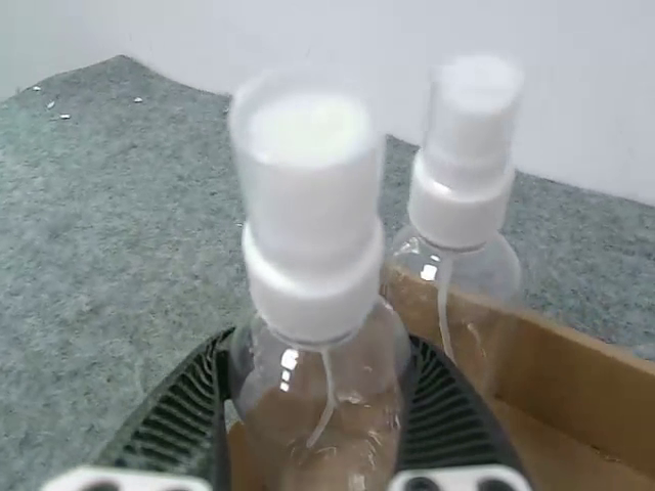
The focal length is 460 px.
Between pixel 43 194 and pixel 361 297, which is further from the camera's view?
pixel 43 194

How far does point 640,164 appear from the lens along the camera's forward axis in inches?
11.55

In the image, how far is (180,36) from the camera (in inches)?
18.10

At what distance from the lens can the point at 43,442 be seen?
0.654ft

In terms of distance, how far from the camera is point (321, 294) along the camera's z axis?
7.9 centimetres

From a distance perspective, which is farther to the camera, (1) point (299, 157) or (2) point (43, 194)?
(2) point (43, 194)

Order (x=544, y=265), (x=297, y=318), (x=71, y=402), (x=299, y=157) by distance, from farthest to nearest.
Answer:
(x=544, y=265)
(x=71, y=402)
(x=297, y=318)
(x=299, y=157)

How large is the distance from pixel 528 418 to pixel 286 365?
0.528 ft

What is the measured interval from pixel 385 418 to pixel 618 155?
0.895 feet

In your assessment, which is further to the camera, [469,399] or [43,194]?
[43,194]

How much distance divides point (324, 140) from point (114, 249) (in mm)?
277

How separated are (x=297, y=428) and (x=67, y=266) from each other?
0.25m

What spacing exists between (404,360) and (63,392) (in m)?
0.19

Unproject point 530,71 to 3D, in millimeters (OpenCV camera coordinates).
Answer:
(124, -112, 296)

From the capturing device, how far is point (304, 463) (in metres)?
0.11

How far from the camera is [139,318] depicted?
250 millimetres

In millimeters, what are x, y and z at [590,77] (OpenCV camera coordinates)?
(152, -102, 279)

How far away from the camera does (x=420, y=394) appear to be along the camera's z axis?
0.10 meters

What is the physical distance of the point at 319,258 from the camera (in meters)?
0.07

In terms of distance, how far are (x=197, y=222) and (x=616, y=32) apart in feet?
0.90

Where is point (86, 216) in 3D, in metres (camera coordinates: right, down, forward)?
(-0.176, -0.021, 0.325)

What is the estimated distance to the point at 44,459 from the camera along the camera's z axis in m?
0.19

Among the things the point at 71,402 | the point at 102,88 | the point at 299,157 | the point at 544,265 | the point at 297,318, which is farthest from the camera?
the point at 102,88
